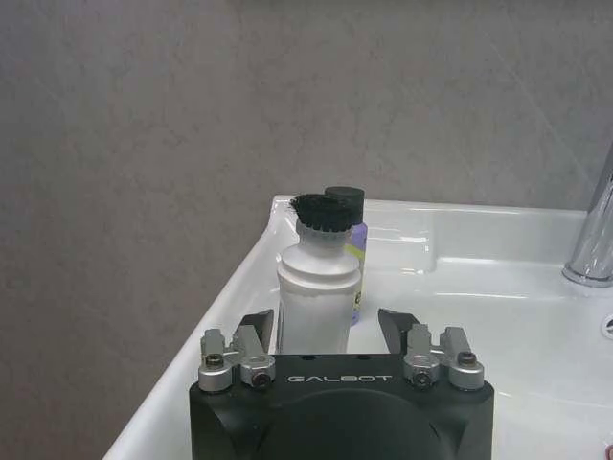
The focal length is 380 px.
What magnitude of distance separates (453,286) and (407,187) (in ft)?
0.487

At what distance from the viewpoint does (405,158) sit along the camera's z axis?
19.70 inches

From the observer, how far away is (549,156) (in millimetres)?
480

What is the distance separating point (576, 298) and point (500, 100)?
25.2 centimetres

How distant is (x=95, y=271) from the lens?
0.616 meters

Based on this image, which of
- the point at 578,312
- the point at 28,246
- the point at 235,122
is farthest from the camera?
the point at 28,246

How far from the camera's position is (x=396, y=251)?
47.3cm

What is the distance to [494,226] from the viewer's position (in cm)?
49.0

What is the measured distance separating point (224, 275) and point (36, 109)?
0.360 m

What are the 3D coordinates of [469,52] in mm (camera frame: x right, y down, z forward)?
(197, -220, 453)

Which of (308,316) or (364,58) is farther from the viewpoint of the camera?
(364,58)

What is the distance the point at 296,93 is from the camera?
1.607 ft

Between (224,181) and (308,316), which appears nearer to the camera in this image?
(308,316)

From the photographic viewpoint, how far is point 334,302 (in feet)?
0.565

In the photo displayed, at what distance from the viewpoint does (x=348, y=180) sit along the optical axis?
518 millimetres

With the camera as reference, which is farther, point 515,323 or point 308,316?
point 515,323

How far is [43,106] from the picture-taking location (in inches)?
21.07

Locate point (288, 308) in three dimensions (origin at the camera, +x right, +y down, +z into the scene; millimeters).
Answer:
(-9, 35, 178)

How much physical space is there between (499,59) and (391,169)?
0.181m

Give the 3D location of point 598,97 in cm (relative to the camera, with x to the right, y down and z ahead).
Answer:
(35.3, -16.6, 45.3)

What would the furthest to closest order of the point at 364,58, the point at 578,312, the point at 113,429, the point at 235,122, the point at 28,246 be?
1. the point at 113,429
2. the point at 28,246
3. the point at 235,122
4. the point at 364,58
5. the point at 578,312

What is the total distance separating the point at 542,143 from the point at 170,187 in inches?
20.00

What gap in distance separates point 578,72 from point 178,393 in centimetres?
54.2
